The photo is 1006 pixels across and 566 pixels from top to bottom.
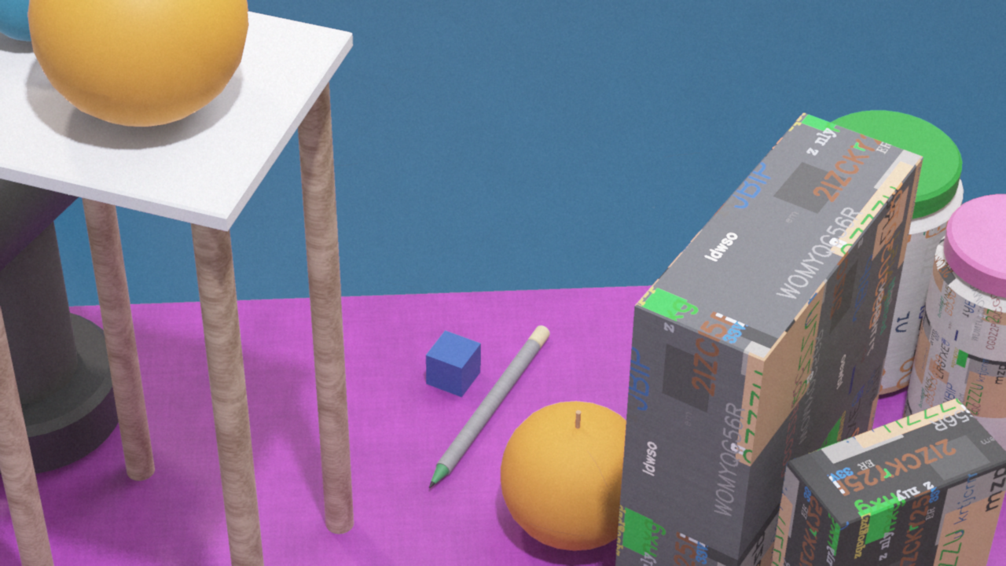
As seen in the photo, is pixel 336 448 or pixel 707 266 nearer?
pixel 707 266

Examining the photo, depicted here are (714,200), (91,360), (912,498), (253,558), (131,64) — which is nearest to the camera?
(131,64)

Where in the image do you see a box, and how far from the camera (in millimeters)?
[762, 346], 821 millimeters

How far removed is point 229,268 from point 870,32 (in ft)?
5.956

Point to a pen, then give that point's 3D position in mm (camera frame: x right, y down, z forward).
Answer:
(490, 404), at (-7, 64, 1088)

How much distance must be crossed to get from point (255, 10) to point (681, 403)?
1.742 metres

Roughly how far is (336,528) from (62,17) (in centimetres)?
36.4

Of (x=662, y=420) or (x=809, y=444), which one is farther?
(x=809, y=444)

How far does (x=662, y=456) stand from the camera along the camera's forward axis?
34.80 inches

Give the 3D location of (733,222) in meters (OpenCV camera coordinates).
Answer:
(0.099, -0.026, 0.878)

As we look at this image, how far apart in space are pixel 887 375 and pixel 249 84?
1.411 feet

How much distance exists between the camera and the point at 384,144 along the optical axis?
232.0cm

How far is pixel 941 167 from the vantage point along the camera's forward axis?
1032 mm

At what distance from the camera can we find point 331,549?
102.3 cm

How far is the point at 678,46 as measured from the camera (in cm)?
246.7

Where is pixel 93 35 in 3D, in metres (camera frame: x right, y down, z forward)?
(-0.148, -0.090, 0.745)

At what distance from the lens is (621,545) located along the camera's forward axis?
0.936m

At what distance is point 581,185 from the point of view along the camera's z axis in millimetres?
2269

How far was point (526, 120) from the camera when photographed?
2.355 metres
